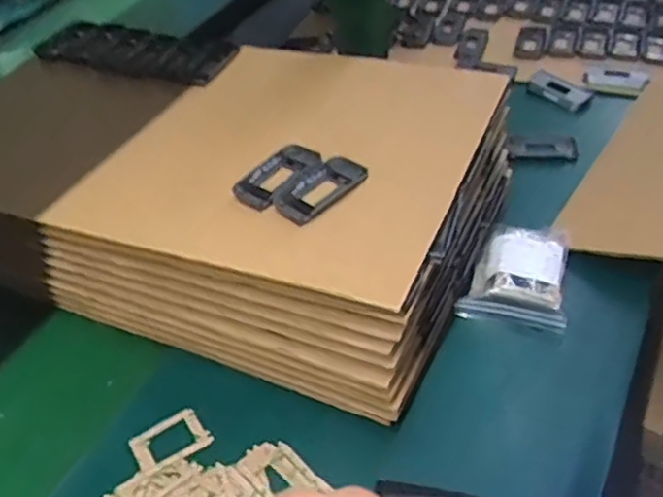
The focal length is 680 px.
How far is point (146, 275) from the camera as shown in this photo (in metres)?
0.546

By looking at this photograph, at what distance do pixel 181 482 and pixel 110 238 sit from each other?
0.627ft

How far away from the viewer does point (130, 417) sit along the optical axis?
564mm

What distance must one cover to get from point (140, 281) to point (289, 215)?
0.139 m

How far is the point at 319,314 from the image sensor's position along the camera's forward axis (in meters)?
0.483

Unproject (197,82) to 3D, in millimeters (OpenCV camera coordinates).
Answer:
(-134, -166, 687)

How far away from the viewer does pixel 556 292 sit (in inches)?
22.10

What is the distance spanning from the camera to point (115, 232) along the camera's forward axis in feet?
1.748

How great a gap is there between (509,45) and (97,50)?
1.629ft

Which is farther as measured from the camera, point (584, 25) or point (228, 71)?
point (584, 25)

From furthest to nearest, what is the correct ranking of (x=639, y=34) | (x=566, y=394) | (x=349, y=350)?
(x=639, y=34) → (x=566, y=394) → (x=349, y=350)

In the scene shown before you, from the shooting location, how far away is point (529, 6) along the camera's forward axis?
3.099 ft

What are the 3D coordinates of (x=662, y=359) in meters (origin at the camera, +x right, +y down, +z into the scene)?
(0.342, 0.115, 0.699)

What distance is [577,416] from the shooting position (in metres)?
0.525

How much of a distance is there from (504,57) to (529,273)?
381 mm

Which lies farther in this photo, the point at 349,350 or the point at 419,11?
the point at 419,11

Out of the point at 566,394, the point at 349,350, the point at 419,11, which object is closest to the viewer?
the point at 349,350

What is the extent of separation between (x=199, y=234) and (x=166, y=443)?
0.163 metres

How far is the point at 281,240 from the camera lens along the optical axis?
0.506 m

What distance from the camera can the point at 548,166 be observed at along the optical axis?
0.708m

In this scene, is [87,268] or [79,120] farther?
[79,120]

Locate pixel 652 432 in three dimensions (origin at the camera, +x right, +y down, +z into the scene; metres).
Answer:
(0.341, 0.195, 0.719)

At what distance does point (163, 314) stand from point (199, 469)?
133mm
